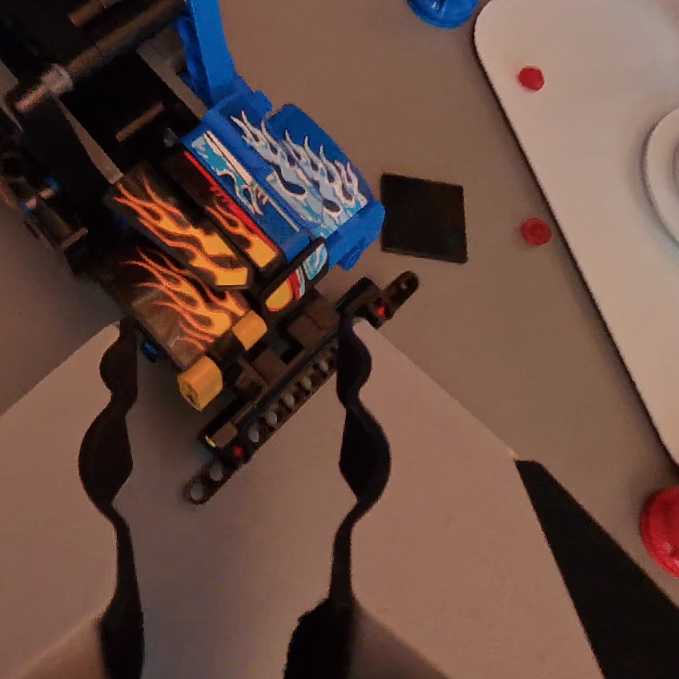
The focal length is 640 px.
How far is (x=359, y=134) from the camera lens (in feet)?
0.847

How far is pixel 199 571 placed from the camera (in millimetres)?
180

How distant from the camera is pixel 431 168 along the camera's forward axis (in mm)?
264

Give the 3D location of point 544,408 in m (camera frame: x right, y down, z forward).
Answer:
(0.068, 0.025, 0.241)

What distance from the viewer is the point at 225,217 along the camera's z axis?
0.139 m

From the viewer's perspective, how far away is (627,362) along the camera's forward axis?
0.256m

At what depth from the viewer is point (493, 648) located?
69mm

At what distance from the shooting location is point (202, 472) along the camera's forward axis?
181mm

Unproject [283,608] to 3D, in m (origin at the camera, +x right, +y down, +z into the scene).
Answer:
(-0.018, 0.079, 0.185)

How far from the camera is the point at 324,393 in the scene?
0.703ft

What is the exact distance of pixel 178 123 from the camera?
0.150 metres
